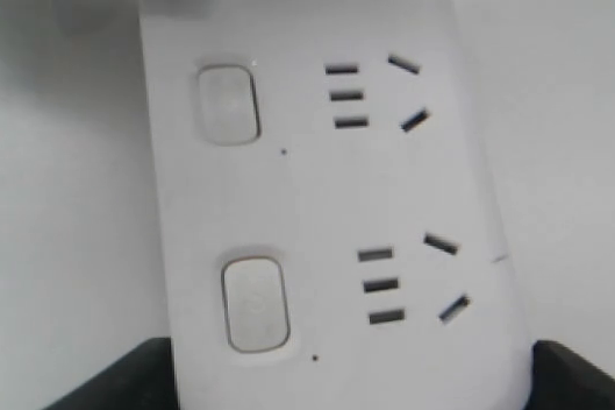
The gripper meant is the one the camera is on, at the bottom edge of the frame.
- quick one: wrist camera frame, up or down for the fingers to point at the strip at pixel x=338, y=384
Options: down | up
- up
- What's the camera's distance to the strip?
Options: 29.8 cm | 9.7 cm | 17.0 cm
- 9.7 cm
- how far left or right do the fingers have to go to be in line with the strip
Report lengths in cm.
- 0.3 cm left
